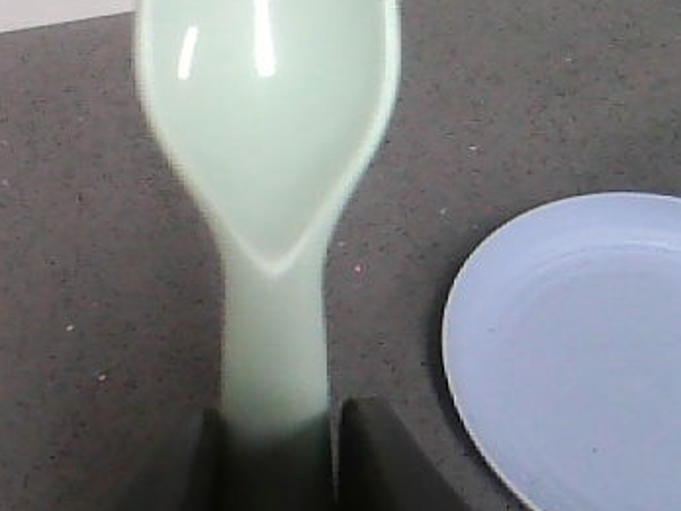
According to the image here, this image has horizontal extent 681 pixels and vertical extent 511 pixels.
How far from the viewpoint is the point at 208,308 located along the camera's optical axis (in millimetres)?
532

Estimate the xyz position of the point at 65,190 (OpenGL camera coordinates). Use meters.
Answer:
(-0.170, 0.040, -0.587)

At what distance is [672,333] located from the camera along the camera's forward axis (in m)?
0.521

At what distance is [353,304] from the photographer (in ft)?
1.755

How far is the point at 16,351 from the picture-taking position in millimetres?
509

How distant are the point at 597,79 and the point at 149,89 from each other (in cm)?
58.3

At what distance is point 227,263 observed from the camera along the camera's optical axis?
0.396 ft

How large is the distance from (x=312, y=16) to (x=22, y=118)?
0.536 metres

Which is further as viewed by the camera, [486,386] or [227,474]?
[486,386]

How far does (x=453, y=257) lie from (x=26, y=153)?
27.8cm

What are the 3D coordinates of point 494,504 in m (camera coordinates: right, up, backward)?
(0.072, -0.116, -0.463)

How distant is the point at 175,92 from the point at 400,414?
381 millimetres

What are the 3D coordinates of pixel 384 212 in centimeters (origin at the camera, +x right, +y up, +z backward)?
(2.7, 2.6, -58.1)

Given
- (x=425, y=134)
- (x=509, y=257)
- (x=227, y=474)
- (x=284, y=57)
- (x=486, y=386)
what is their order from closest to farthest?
(x=227, y=474) < (x=284, y=57) < (x=486, y=386) < (x=509, y=257) < (x=425, y=134)

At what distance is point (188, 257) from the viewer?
1.822 feet

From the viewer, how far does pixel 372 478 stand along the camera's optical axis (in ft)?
0.319

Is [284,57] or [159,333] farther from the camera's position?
[159,333]

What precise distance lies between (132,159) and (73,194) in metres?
0.045

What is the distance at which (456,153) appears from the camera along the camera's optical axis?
2.022 ft

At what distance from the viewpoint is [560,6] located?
719 millimetres

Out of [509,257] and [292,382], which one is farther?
[509,257]

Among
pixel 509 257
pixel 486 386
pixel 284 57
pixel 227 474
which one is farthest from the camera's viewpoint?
pixel 509 257

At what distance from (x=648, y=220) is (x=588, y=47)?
185 mm
